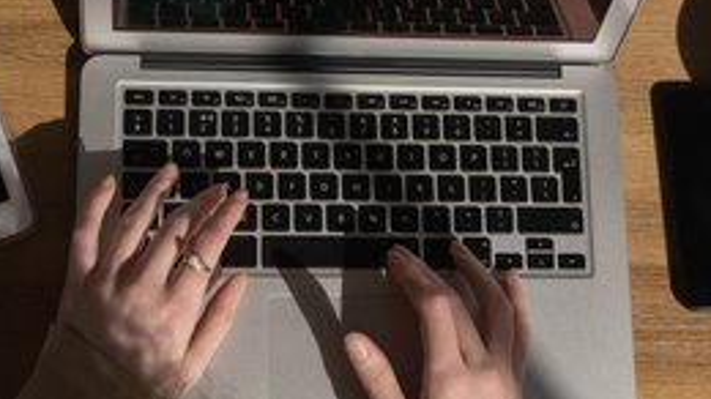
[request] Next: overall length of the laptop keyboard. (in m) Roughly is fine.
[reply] 0.27
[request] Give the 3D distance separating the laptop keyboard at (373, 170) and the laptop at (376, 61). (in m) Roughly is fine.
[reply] 0.06
